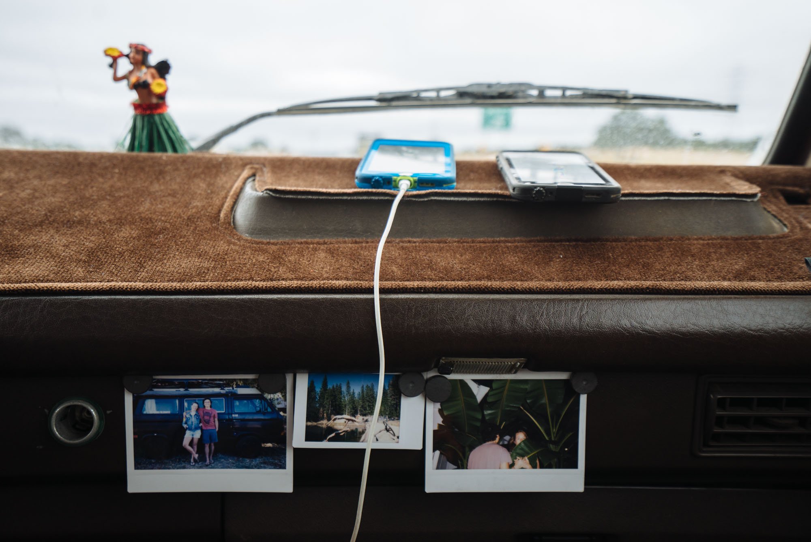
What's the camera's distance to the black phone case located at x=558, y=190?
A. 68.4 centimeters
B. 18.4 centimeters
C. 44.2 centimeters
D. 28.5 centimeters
C
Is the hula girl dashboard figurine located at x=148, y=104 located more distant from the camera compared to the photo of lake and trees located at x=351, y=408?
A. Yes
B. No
A
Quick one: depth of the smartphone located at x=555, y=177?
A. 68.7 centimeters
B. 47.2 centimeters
B
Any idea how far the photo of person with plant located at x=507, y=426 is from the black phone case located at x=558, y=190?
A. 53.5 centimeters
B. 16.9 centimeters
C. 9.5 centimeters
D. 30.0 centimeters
B
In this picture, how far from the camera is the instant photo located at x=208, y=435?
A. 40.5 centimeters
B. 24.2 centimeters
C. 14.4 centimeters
A
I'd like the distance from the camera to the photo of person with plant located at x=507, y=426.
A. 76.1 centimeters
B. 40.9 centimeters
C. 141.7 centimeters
B
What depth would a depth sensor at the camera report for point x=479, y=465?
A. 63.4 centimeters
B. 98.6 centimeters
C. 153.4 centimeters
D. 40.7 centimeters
D
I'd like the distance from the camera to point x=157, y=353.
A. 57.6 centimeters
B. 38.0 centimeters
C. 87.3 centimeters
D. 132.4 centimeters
B
